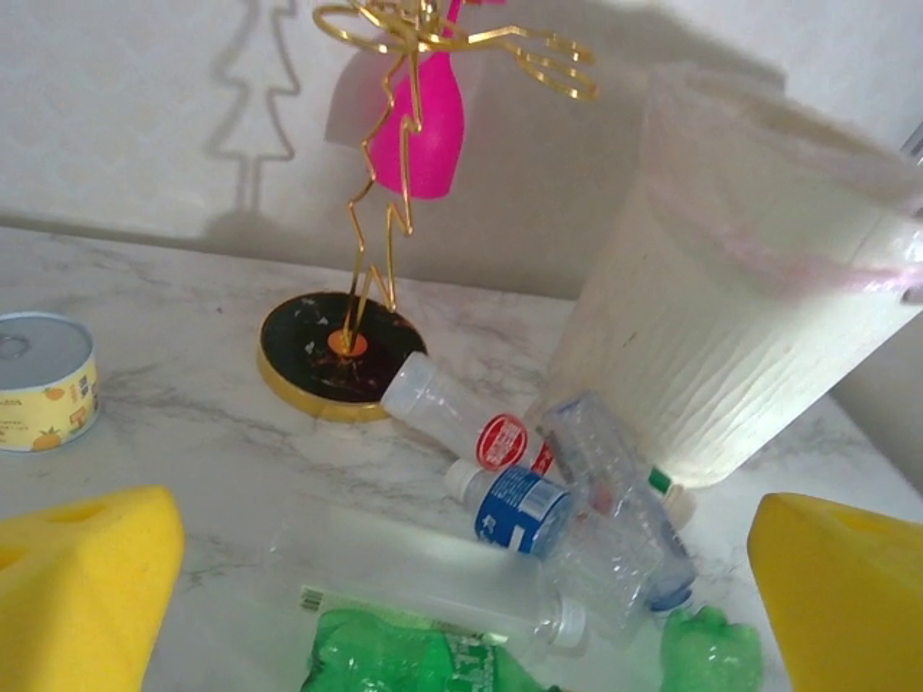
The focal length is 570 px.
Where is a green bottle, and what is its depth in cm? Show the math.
Location: (710, 655)
Opposite edges: (661, 648), (760, 648)
Apparent size = 760 - 661 = 99 px
Physical size ≈ 6.1 cm
Depth = focal length * physical size / apparent size = 570 * 6.1 / 99 = 35.1 cm
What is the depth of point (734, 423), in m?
0.470
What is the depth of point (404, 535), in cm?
36.0
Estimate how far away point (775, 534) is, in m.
0.090
